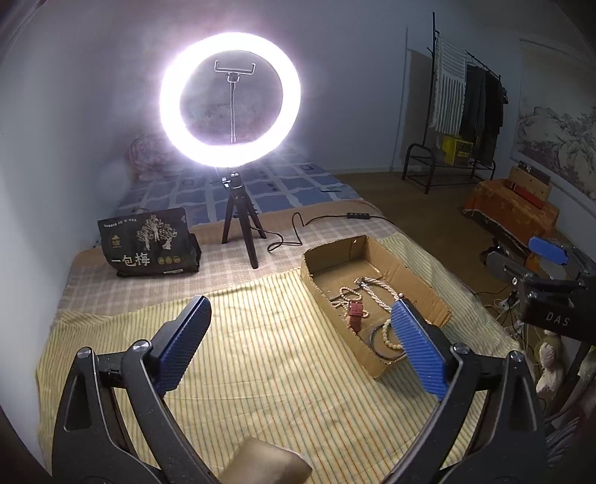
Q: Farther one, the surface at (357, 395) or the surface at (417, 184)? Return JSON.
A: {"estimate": "surface at (417, 184)"}
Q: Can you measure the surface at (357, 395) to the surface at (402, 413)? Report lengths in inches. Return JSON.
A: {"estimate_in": 3.0}
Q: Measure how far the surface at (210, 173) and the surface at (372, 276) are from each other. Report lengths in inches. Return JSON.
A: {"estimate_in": 35.8}
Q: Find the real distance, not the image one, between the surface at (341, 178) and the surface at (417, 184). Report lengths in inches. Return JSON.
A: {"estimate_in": 29.3}
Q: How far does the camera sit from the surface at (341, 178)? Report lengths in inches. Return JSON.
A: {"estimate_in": 76.1}
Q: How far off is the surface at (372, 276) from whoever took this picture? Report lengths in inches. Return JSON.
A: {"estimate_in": 18.2}
